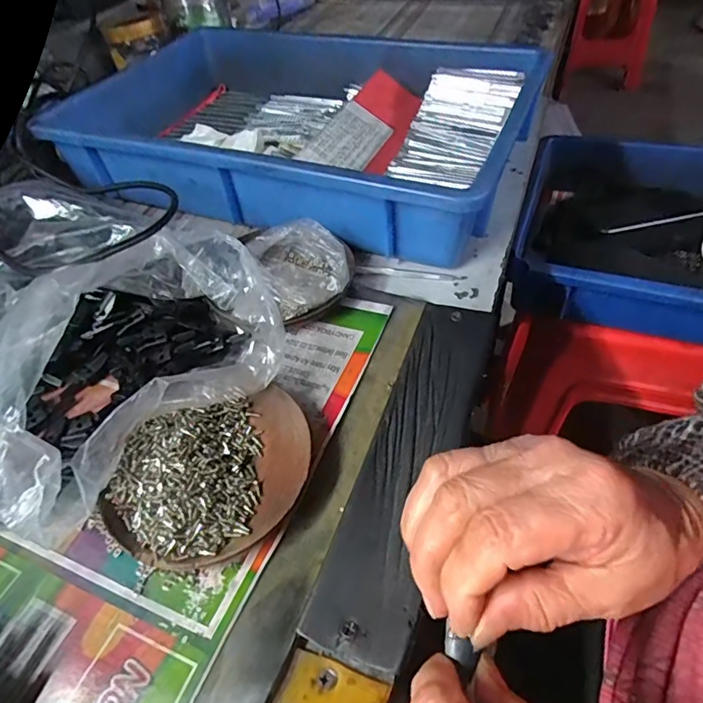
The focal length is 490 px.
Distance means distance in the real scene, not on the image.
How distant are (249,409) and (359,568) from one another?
11.7cm

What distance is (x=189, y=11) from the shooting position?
639 mm

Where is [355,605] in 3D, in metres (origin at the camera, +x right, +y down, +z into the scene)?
(0.002, 0.117, 0.227)

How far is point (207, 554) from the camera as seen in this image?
0.242 m

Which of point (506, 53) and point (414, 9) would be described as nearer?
point (506, 53)

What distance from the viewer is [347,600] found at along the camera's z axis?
22.9 centimetres

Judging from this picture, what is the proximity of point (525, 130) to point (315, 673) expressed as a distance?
51.2 centimetres

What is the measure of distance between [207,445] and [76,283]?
12.2 centimetres

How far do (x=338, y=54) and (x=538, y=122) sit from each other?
9.40 inches

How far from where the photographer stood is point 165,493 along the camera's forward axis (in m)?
0.258

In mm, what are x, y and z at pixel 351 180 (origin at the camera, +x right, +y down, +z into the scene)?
(0, -123, 354)

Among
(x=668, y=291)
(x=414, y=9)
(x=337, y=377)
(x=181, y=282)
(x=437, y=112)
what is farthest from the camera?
(x=414, y=9)

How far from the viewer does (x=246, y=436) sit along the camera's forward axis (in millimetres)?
294

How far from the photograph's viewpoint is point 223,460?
27.8 cm

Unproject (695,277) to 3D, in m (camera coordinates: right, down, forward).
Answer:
(0.353, -0.076, 0.507)

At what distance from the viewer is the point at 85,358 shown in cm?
34.2

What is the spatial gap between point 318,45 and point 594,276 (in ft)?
1.313

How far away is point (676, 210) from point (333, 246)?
430 millimetres

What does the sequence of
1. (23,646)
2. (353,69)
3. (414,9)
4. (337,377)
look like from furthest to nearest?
1. (414,9)
2. (353,69)
3. (337,377)
4. (23,646)

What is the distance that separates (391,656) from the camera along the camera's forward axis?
0.699 ft

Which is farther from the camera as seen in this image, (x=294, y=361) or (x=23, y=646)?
(x=294, y=361)

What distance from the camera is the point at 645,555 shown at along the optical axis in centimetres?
17.7

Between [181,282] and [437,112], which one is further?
[437,112]
